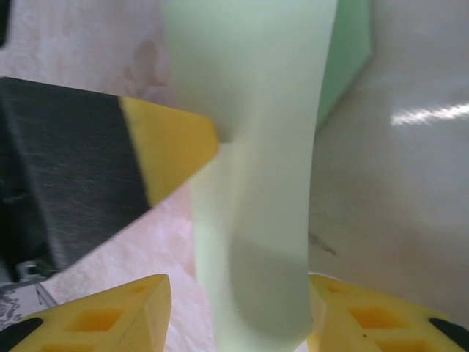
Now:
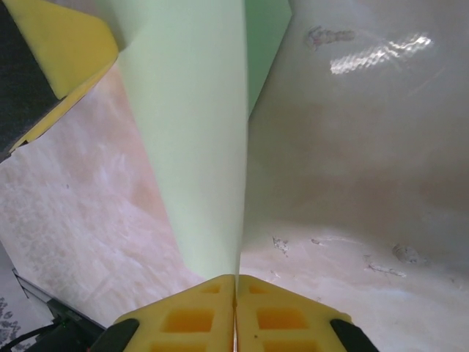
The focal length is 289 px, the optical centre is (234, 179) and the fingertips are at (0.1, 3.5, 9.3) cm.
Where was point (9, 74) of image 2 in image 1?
[112, 180]
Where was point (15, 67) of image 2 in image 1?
[118, 173]
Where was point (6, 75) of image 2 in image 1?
[109, 181]
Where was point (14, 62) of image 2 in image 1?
[119, 167]
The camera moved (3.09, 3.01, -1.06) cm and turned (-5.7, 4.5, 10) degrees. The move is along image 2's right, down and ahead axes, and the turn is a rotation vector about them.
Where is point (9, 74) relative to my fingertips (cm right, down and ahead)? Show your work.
Same point in image 1: (112, 180)
Lens distortion: small
Without the rotation = (112, 180) rotated by (5.7, -4.5, -10) degrees = (84, 175)
Disparity in y = 175 - 74 = 101 px
Pixels from centre = 175 - 179 = -4 px
Depth = (focal length * move down - pixels from centre * move ahead) / disparity = (289 * 3.01 - (-4) * (-1.06)) / 101 = (869.89 - 4.24) / 101 = 865.65 / 101 = 8.6 cm
Right of the camera = (x - centre x) * depth / focal length = (9 - 234) * 8.6 / 289 = -6.7 cm
Down from the camera = (y - centre y) * depth / focal length = (74 - 179) * 8.6 / 289 = -3.1 cm
From the fingertips = (right, down, depth) - fingertips = (-6.7, -3.1, 8.6) - (0.1, 3.5, 9.3) = (-6.8, -6.6, -0.7) cm
Is that point where the fingertips would close? no
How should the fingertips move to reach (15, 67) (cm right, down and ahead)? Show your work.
Same point in image 1: (118, 173)
Lens distortion: small
Without the rotation = (118, 173) rotated by (5.7, -4.5, -10) degrees = (89, 167)
Disparity in y = 167 - 67 = 100 px
Pixels from centre = 167 - 179 = -12 px
Depth = (focal length * move down - pixels from centre * move ahead) / disparity = (289 * 3.01 - (-12) * (-1.06)) / 100 = (869.89 - 12.72) / 100 = 857.17 / 100 = 8.6 cm
Right of the camera = (x - centre x) * depth / focal length = (15 - 234) * 8.6 / 289 = -6.5 cm
Down from the camera = (y - centre y) * depth / focal length = (67 - 179) * 8.6 / 289 = -3.3 cm
From the fingertips = (right, down, depth) - fingertips = (-6.5, -3.3, 8.6) - (0.1, 3.5, 9.3) = (-6.6, -6.8, -0.7) cm
Is that point where the fingertips would close? no
